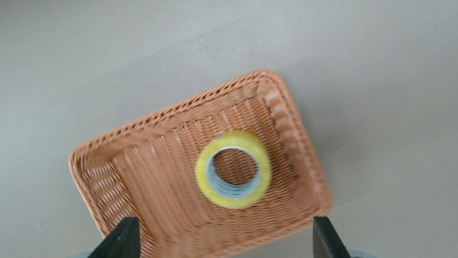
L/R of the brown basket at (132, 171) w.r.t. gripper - Left.
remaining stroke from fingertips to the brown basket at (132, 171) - 32 cm.
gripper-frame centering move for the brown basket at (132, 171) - 18 cm to the left, then 6 cm down.
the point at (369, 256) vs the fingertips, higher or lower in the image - Lower.
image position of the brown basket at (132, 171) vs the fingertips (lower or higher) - Higher.
